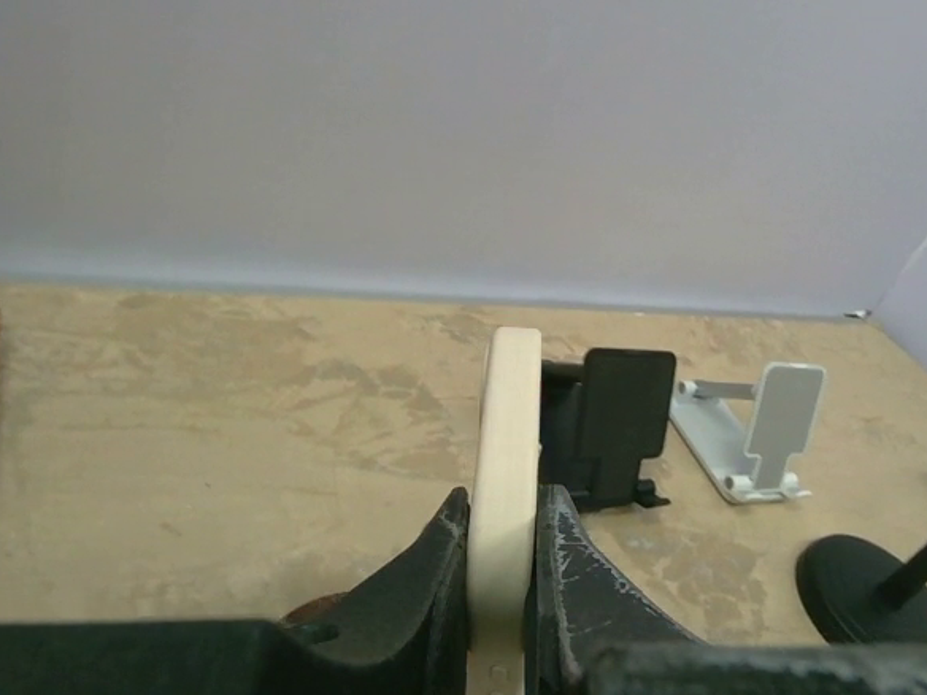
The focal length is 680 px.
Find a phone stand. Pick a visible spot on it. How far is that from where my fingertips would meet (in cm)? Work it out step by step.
Where the fingertips would meet: pixel (515, 503), depth ≈ 14.8 cm
Phone stand: pixel (750, 468), depth ≈ 49.6 cm
Forward = object depth − fingertip depth = 49.6 − 14.8 = 34.8 cm
Right of the fingertips ≈ 15.2 cm
Down from the fingertips ≈ 3.4 cm
Total distance = √(forward² + right² + down²) = √(34.8² + 15.2² + 3.4²) = 38.1 cm
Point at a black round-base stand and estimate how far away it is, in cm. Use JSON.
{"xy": [842, 570], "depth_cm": 45.1}
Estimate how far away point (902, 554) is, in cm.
51.8
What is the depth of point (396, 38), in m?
0.417
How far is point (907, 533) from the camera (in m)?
0.544
